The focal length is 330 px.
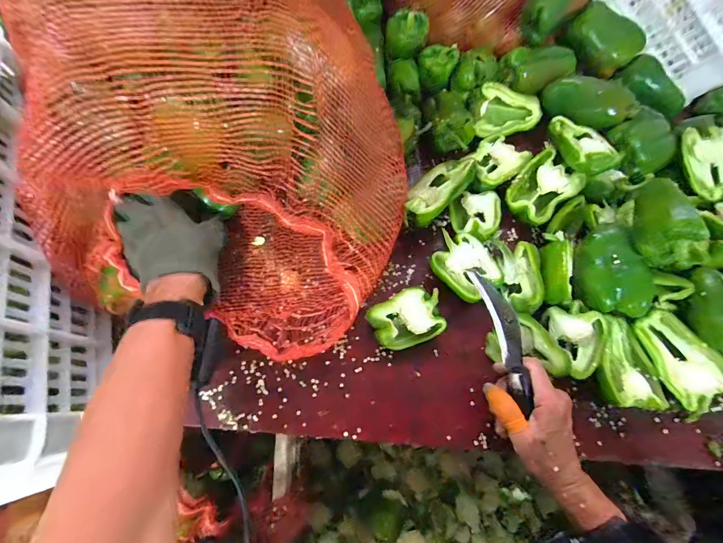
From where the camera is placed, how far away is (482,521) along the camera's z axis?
46.7 centimetres

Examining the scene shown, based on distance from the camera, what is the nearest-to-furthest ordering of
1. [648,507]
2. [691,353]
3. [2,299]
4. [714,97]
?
1. [2,299]
2. [691,353]
3. [648,507]
4. [714,97]

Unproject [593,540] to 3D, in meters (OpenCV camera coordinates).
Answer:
(0.207, 0.241, 0.300)

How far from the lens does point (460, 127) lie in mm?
486

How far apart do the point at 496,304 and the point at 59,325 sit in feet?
1.532

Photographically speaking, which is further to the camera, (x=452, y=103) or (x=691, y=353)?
(x=452, y=103)

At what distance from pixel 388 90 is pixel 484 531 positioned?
67.1 centimetres

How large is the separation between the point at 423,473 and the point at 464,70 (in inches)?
24.20

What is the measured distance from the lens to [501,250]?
43.9 centimetres

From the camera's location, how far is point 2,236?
1.031ft

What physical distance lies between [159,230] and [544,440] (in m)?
0.446

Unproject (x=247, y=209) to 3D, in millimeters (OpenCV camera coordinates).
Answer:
(-167, -91, 484)

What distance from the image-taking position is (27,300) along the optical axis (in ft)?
1.057

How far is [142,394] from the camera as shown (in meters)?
0.240

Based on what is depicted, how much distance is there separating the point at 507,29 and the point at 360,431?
647 millimetres

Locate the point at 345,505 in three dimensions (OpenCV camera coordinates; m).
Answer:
(-0.025, 0.367, 0.523)

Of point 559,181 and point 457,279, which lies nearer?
point 457,279

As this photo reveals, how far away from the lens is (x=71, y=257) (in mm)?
378

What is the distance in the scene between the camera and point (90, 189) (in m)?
0.399

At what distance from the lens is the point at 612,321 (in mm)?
410

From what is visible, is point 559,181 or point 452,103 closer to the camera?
point 559,181

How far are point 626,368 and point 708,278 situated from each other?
148 mm

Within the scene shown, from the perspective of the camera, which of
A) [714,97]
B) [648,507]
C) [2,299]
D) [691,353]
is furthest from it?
[714,97]
